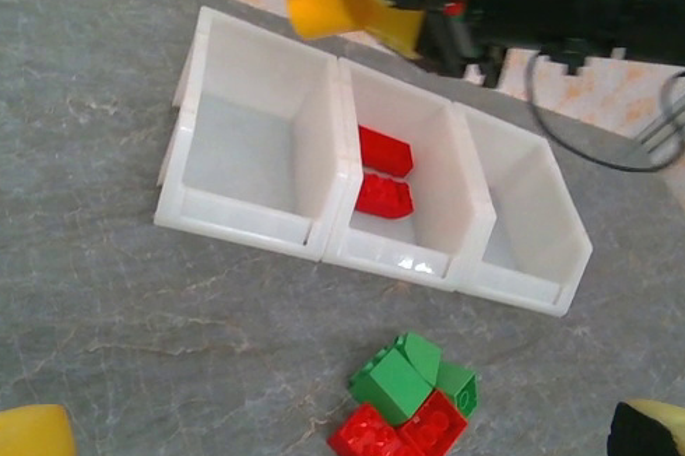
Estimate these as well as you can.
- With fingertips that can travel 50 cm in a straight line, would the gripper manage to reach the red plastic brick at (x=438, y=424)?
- yep
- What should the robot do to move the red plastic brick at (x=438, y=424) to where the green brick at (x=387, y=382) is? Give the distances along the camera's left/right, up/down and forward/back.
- left: 3.5 cm, up: 3.2 cm, back: 1.1 cm
